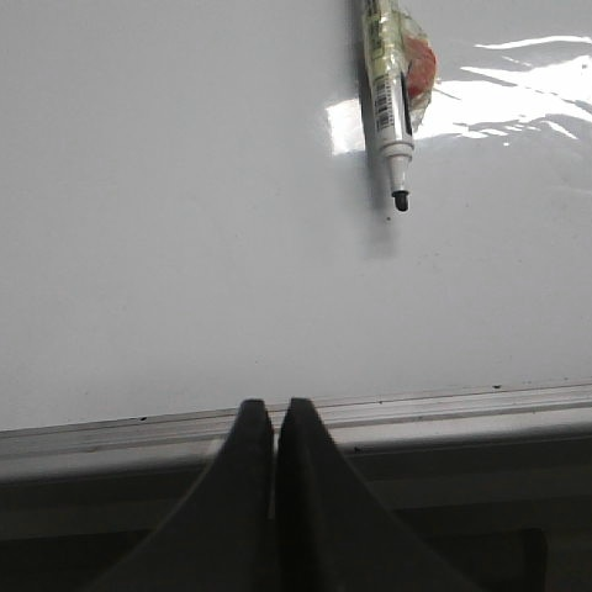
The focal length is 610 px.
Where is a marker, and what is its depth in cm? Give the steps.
Position in the image: (382, 40)
Opposite edges: (373, 107), (408, 102)
Apparent size = √((408 − 373)² + (107 − 102)²) = 35 px
Actual size ≈ 1.4 cm
Depth = focal length × actual size / apparent size = 610 × 1.4 / 35 = 24.4 cm
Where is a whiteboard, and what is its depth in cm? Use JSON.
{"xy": [139, 221], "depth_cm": 26.3}
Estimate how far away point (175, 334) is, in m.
0.25
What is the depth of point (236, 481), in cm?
8.3
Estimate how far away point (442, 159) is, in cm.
26.2
